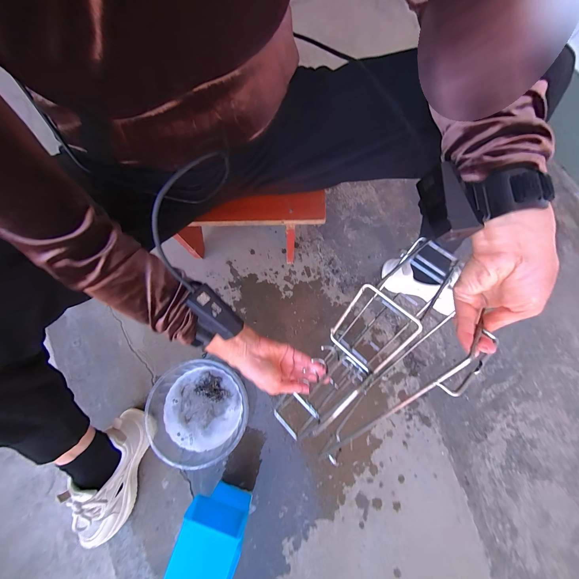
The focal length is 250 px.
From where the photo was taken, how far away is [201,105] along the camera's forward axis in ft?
0.862

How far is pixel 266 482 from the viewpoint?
560 millimetres

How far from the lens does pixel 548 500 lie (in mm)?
546

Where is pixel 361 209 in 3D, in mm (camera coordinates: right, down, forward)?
(204, -228, 702)

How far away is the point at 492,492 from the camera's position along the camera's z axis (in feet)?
1.807

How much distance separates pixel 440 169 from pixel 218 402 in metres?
0.585

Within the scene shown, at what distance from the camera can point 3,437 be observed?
32.7 centimetres

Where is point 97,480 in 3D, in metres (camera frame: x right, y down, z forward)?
(-0.365, 0.363, 0.472)

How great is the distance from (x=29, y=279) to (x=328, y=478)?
656mm

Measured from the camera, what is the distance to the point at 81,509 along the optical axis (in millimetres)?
456

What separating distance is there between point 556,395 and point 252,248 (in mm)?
823

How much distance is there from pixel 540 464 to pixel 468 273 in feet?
2.132

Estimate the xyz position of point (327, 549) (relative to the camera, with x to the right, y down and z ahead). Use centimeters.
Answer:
(8.0, 55.2, 52.7)

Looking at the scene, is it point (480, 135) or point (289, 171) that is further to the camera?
point (289, 171)

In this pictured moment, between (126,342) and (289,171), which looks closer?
(289,171)

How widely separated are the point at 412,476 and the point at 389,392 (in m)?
0.182

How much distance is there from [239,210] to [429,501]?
0.734m

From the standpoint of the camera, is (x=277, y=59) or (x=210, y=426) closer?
(x=277, y=59)

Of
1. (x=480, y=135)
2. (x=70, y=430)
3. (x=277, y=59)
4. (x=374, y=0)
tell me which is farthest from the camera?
(x=374, y=0)

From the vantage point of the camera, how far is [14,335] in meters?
0.297

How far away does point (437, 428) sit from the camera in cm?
57.4

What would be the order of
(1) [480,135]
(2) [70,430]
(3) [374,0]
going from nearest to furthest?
(1) [480,135], (2) [70,430], (3) [374,0]

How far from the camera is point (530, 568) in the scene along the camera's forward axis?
52.2 cm
